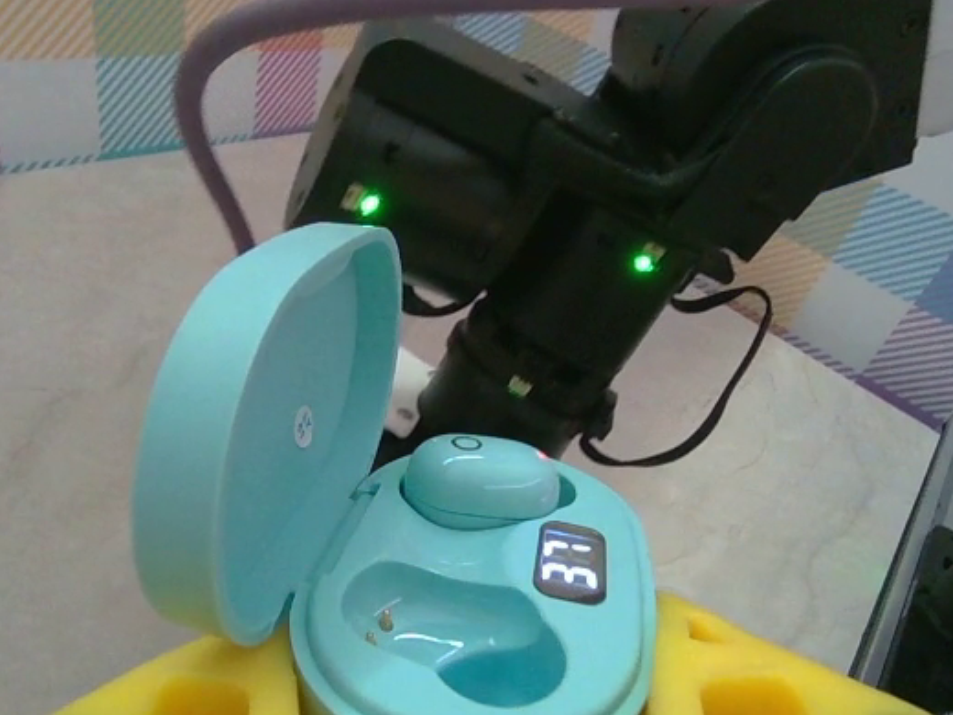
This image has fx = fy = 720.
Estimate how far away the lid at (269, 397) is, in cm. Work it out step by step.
True span ≈ 4.3 cm
Edge pixels: (211, 632), (313, 226)
Apparent span = √((313 - 211)² + (632 - 226)²) = 419 px
Depth = focal length × true span / apparent span = 720 × 4.3 / 419 = 7.4 cm
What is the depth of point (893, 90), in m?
0.183
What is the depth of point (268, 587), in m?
0.076
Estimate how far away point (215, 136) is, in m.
0.764
